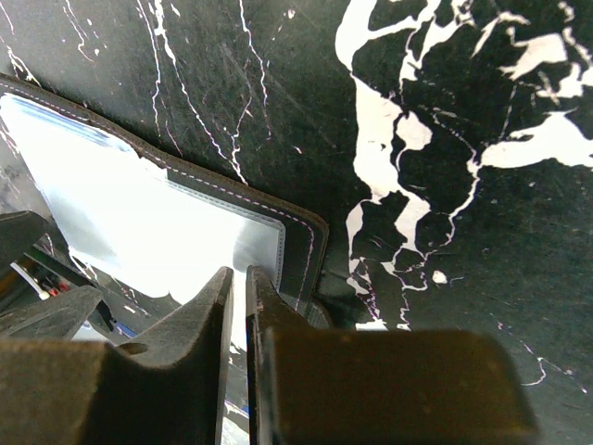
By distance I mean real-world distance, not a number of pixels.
If I drew a straight line from pixel (244, 171) to pixel (398, 223), how long would it be?
49 mm
How far away from the viewer does pixel (475, 215) sit?
94 mm
What's the distance to pixel (398, 223) from the camera position?
107 mm
Pixel (119, 53) and pixel (112, 82): distance?
14 mm
How far is pixel (234, 218) from where the picture was taken?
135 mm
Is it more than 60 mm from the camera to pixel (112, 82)?
Yes
Can you tell me whether pixel (502, 110) or pixel (119, 53) is closer to the camera?
Pixel (502, 110)
Can you tell how far pixel (244, 171) is from the camera?
124 mm
